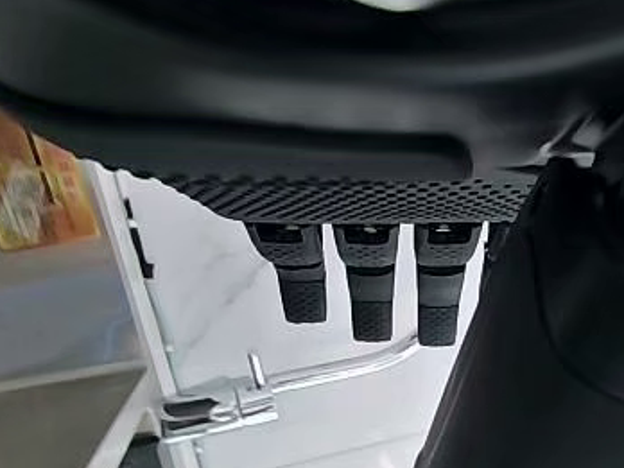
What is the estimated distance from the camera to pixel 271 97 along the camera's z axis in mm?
62

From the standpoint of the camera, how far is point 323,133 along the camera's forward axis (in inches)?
2.60

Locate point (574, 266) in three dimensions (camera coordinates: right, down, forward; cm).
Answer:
(2.7, 0.3, 5.3)

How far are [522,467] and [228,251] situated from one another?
555mm

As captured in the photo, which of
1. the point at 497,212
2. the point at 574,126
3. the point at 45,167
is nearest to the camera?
the point at 574,126

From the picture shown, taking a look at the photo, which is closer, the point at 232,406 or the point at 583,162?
the point at 583,162

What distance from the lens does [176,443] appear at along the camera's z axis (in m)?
0.47

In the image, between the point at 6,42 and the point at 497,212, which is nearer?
the point at 6,42

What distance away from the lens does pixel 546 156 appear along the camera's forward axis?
0.06m

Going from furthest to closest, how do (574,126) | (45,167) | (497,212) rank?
(45,167) → (497,212) → (574,126)

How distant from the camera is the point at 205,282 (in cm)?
60.1

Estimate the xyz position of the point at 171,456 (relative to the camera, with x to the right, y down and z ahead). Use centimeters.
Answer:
(-11.7, 18.5, 45.8)

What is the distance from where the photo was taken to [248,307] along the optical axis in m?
0.61

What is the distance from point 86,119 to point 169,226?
535 millimetres

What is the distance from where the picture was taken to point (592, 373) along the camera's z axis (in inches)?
2.06

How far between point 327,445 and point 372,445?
0.06 m

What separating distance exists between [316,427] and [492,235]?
21.14 inches

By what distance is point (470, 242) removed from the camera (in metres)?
0.15

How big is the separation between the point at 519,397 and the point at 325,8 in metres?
0.04

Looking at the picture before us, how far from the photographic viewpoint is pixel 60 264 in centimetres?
48.2

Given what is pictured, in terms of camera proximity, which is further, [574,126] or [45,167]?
[45,167]

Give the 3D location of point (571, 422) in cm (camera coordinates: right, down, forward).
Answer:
(2.9, 2.1, 5.4)

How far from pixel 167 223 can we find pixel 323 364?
0.22 meters
